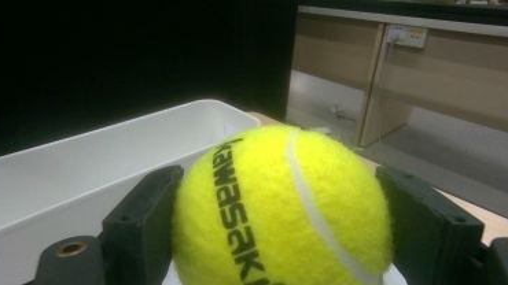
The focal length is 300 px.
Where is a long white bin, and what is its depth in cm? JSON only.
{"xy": [40, 195], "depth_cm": 26.0}
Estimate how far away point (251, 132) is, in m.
0.087
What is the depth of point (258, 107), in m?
1.526
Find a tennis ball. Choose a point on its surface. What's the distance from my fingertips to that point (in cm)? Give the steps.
Where the fingertips would meet: at (274, 187), depth: about 11.2 cm
Tennis ball: at (282, 241), depth: about 6.8 cm
Forward = object depth - fingertip depth = 6.8 - 11.2 = -4.4 cm
Right of the fingertips: about -0.2 cm
Down from the fingertips: about 0.9 cm
Straight-line distance = sqrt(forward^2 + right^2 + down^2) = sqrt((-4.4)^2 + (-0.2)^2 + 0.9^2) = 4.5 cm
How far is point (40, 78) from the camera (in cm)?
86.8
